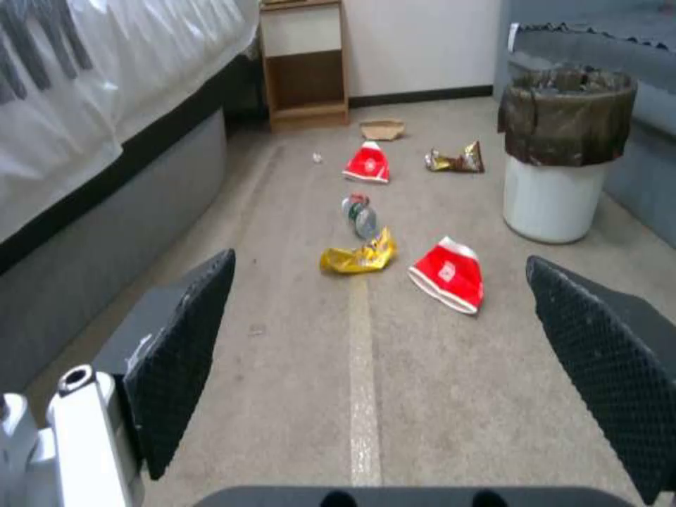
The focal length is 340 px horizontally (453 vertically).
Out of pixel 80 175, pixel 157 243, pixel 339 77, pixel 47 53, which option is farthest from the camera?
pixel 339 77

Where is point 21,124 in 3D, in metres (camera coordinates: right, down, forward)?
(-0.442, -0.138, 0.477)

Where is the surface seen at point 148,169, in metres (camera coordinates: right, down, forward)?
(-0.467, -0.162, 0.852)

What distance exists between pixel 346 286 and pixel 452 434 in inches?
13.06

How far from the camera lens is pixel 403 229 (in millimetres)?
909

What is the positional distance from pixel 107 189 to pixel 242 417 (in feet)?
1.59

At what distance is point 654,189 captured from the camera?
79.3 cm

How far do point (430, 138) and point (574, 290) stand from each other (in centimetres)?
146.4

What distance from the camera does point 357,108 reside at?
1931 mm

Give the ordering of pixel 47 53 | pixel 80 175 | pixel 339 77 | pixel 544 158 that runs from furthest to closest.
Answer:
pixel 339 77 > pixel 544 158 > pixel 80 175 > pixel 47 53

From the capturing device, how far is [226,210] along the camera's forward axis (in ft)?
3.58

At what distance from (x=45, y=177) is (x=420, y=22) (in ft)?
5.77

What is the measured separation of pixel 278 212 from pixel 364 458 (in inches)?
27.09

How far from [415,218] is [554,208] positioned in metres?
0.33

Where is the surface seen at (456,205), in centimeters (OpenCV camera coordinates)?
(34.3, -11.0, 98.9)

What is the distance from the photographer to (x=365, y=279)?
0.76 m

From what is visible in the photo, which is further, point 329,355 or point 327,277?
point 327,277

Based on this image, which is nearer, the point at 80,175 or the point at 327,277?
the point at 80,175

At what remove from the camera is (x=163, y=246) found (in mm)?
919

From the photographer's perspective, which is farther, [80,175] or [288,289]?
[288,289]

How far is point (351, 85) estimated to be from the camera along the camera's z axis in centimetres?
192.6

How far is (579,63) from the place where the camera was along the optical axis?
103.6cm

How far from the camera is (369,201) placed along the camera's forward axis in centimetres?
105.2
